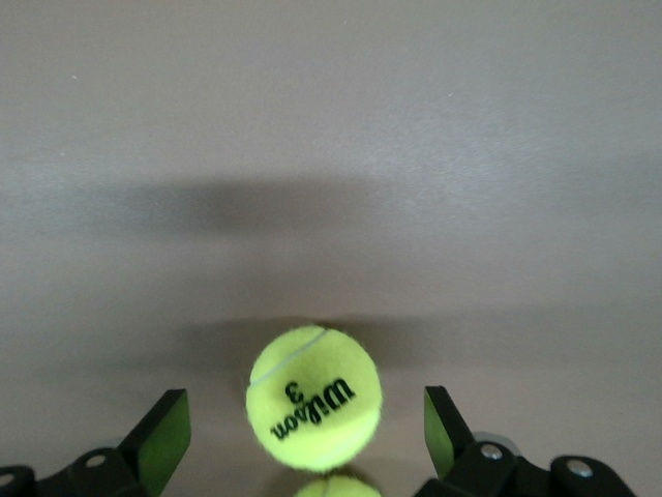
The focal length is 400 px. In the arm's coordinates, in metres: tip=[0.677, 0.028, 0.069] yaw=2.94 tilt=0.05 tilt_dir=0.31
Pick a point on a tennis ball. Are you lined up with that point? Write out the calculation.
Tennis ball: pixel (313, 396)
Spot straight below the gripper: (313, 366)
Gap right in the picture ≈ 0.000 m
Gap up in the picture ≈ -0.011 m
Picture right, in the arm's axes = (cos(yaw), sin(yaw)) = (cos(2.94), sin(2.94)) = (-0.980, 0.200)
Picture up, in the arm's axes = (-sin(yaw), cos(yaw)) = (-0.200, -0.980)
Move = gap right * picture right + gap up * picture up = 0.000 * (-0.980, 0.200) + (-0.011) * (-0.200, -0.980) = (0.002, 0.011) m
Target = tip + move = (0.677, 0.028) + (0.002, 0.011) = (0.679, 0.039) m
Length of the move = sqrt(0.002^2 + 0.011^2) = 0.011 m
Lined up (within 0.02 m)? 0.011 < 0.02, so yes
